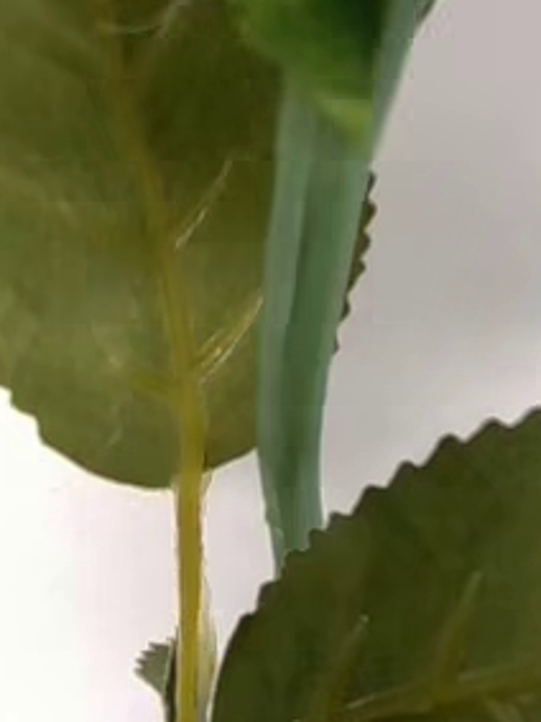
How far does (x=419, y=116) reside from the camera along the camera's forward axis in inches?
5.62

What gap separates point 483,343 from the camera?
0.15 m

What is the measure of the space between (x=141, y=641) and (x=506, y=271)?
0.08 metres

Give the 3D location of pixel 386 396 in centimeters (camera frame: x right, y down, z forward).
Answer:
(1.7, 0.5, 15.2)

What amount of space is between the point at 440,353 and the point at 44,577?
6.8cm

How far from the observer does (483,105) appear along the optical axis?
14.4cm

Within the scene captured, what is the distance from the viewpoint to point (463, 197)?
14.7 centimetres

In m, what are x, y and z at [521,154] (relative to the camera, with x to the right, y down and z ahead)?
(0.036, -0.030, 0.147)

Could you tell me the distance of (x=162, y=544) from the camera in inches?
5.96

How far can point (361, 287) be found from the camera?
0.483 ft

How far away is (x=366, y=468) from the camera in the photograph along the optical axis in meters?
0.15

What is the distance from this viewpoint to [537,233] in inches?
5.93

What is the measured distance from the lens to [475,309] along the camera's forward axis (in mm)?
152

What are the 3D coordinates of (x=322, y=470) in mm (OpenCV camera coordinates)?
(8, 16, 153)
